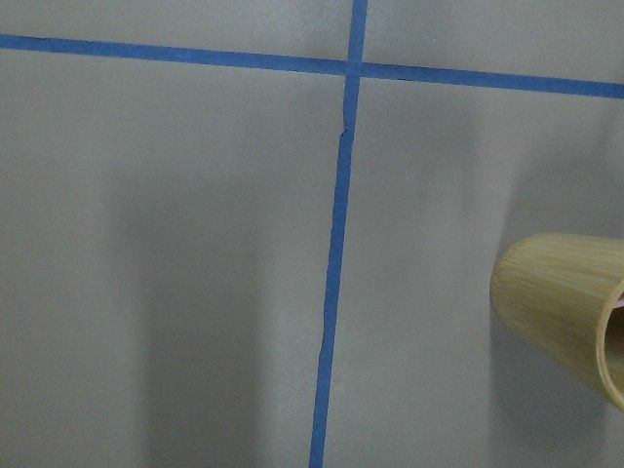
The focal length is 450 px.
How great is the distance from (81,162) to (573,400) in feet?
1.309

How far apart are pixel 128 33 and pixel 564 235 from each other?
0.330 metres

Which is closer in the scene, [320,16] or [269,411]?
[320,16]

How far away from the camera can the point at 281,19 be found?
316 millimetres

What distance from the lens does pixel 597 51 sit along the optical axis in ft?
1.025

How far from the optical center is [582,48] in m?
0.312

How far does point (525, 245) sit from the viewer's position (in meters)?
0.307

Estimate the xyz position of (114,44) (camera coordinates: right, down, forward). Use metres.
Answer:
(-0.140, -0.133, 0.318)

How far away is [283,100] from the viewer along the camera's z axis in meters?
0.319

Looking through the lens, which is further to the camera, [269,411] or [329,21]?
[269,411]

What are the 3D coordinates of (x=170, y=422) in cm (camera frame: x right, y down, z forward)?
(-10.7, 14.3, 33.8)

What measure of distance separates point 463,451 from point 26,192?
14.73 inches

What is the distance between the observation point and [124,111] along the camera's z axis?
322mm

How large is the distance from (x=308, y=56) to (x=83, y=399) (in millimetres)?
302

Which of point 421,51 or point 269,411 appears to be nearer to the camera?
point 421,51

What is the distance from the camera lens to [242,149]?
0.322 metres

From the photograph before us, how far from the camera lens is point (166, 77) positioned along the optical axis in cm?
32.0

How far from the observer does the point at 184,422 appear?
33.8 cm

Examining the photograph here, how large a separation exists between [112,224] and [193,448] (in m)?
0.178

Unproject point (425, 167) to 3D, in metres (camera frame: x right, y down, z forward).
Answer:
(0.080, -0.046, 0.321)

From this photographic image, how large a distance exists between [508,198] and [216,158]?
0.689 ft
